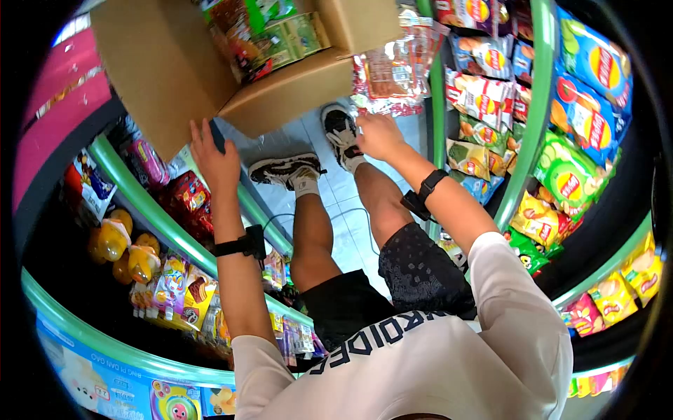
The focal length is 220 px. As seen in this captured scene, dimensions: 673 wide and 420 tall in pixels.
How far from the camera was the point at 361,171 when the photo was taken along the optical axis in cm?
66.6

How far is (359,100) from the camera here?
0.637m

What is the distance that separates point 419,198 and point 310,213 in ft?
1.119

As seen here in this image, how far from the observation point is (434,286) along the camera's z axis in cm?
39.1

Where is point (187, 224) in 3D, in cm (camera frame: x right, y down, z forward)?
(-48.3, 5.6, 55.4)

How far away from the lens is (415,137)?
987mm

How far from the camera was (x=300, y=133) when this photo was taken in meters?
0.756

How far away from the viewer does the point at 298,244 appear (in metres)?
0.580

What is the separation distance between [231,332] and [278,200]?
28.33 inches

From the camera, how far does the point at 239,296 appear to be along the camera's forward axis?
0.295 metres

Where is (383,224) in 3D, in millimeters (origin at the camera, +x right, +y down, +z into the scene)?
(92, 38, 455)

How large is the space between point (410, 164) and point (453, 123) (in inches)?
17.46

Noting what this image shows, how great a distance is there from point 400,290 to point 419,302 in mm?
52

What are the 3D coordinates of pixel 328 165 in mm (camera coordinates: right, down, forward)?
(-54, -178, 907)

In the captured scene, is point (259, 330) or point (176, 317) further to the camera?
point (176, 317)

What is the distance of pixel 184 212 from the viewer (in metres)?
0.523

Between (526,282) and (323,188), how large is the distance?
85.5 centimetres

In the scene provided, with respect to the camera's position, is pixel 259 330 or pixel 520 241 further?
pixel 520 241

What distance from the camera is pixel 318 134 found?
78.3cm

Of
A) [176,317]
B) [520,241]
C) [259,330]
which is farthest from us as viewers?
[520,241]

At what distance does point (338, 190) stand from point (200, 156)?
0.743 meters

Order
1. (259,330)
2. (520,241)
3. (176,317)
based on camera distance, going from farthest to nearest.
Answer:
(520,241), (176,317), (259,330)

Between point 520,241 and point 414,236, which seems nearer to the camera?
point 414,236
